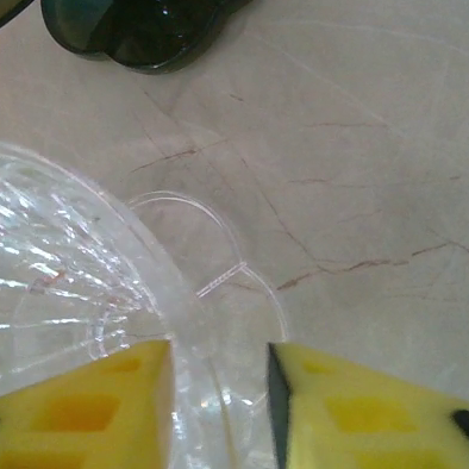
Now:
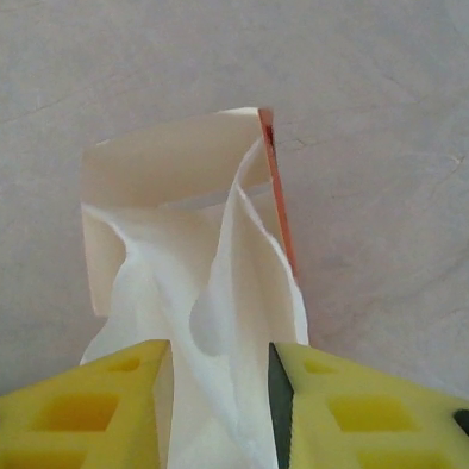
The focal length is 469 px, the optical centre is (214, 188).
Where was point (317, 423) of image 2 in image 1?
on the gripper
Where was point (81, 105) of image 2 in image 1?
out of view
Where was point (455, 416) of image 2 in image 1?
on the gripper
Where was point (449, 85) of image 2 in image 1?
out of view
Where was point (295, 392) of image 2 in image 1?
on the gripper
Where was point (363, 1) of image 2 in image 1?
out of view
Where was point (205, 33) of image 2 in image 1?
out of view
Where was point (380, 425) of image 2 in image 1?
on the gripper
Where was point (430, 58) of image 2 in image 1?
out of view
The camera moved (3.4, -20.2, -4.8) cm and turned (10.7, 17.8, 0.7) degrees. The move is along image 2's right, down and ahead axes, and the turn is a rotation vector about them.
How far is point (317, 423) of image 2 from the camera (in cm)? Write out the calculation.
Match in image 1: it moves with the camera, so can't triangulate
Depth ≈ 6.2 cm
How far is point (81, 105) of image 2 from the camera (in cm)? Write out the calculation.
Match in image 1: out of view, so can't triangulate
Depth ≈ 25.0 cm
